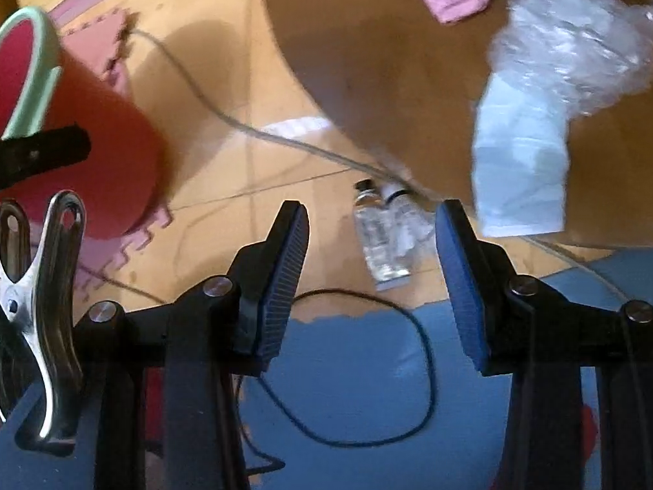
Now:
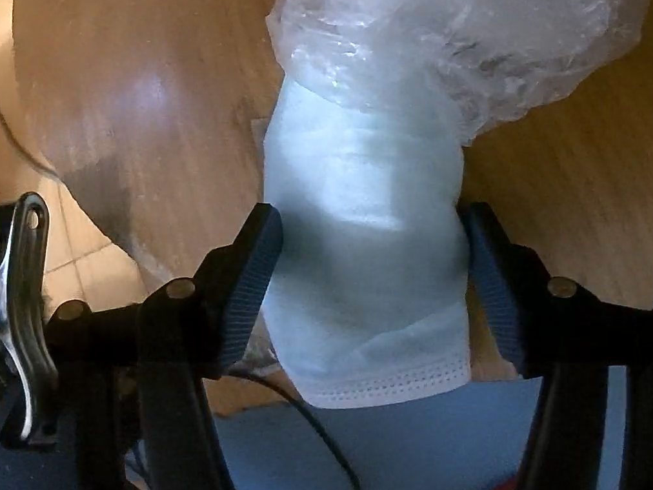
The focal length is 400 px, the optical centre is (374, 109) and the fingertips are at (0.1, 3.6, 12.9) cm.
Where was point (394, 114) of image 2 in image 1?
[540, 101]
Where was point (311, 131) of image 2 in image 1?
[506, 104]
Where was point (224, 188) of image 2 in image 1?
[447, 126]
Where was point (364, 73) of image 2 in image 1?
[531, 82]
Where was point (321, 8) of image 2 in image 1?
[514, 53]
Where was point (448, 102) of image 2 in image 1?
[561, 100]
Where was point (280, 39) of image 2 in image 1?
[494, 63]
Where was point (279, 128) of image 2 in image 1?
[490, 101]
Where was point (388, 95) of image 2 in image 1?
[539, 93]
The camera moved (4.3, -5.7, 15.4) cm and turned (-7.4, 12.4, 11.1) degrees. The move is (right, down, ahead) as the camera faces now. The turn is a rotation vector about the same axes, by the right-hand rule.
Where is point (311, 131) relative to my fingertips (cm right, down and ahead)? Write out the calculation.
In image 1: (506, 104)
Lens distortion: small
Corrected for the turn = (506, 104) rotated by (7.4, -12.4, -11.1) degrees = (408, 37)
Parallax in x = 408 - 311 = 97 px
Pixels from centre = 408 - 374 = 34 px
Depth = (focal length * move right - pixels from centre * move ahead) / parallax = (400 * 4.3 - 34 * 15.4) / 97 = (1720 - 523.6) / 97 = 1196.4 / 97 = 12.3 cm
Right of the camera = (x - centre x) * depth / focal length = (311 - 374) * 12.3 / 400 = -1.9 cm
Down from the camera = (y - centre y) * depth / focal length = (131 - 109) * 12.3 / 400 = 0.7 cm
From the fingertips = (right, down, depth) - fingertips = (-1.9, 0.7, 12.3) - (0.1, 3.6, 12.9) = (-2.0, -2.9, -0.6) cm
Between the fingers? no
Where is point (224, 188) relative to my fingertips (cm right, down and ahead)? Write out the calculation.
In image 1: (447, 126)
Lens distortion: too large to triangulate
Depth by eye ≈ 13.7 cm
Right of the camera ≈ -5.5 cm
Down from the camera ≈ 2.9 cm
From the fingertips = (right, down, depth) - fingertips = (-5.5, 2.9, 13.7) - (0.1, 3.6, 12.9) = (-5.6, -0.7, 0.8) cm
Between the fingers? no
